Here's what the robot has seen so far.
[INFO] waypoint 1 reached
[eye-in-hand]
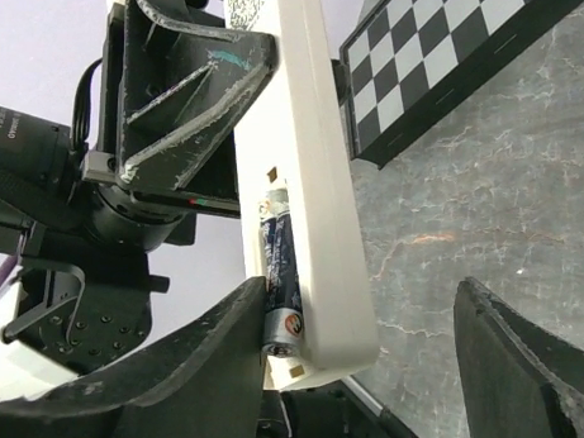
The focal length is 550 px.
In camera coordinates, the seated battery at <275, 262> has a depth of 15.2 centimetres.
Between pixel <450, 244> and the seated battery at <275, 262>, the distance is 33.3 centimetres.
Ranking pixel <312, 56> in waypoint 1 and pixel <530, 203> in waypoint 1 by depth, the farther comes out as pixel <530, 203> in waypoint 1.
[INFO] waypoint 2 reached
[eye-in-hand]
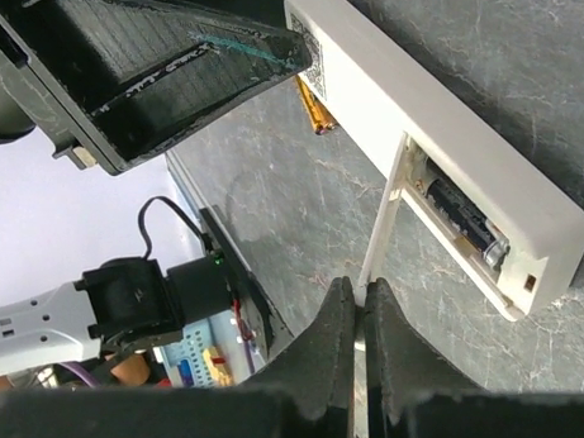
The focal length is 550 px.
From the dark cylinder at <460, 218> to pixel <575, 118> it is 4.0 centimetres.
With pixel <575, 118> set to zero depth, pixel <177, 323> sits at 43.3 centimetres.
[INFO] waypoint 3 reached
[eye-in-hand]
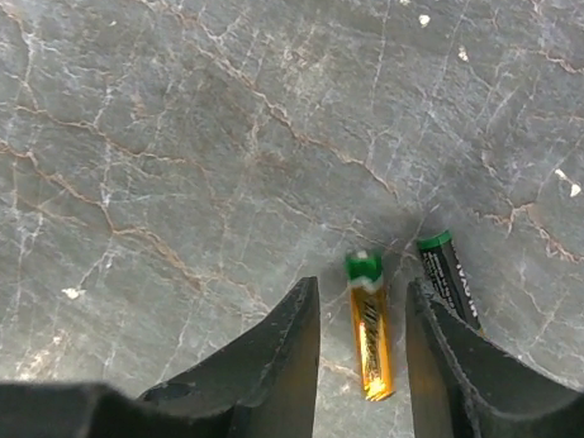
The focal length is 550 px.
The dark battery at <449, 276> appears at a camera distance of 14.3 centimetres.
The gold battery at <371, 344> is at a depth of 15.6 centimetres.
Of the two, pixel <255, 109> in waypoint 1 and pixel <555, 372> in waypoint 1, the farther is pixel <255, 109> in waypoint 1.
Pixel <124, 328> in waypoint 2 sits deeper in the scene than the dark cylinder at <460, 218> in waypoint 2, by 37.7 centimetres.
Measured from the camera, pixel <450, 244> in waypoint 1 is 45.4 centimetres away.
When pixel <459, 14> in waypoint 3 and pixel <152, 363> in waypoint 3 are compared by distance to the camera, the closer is pixel <459, 14> in waypoint 3.
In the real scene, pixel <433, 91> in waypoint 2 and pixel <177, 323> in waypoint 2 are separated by 45.0 centimetres, point to point.
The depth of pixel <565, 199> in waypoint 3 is 14.0 centimetres.
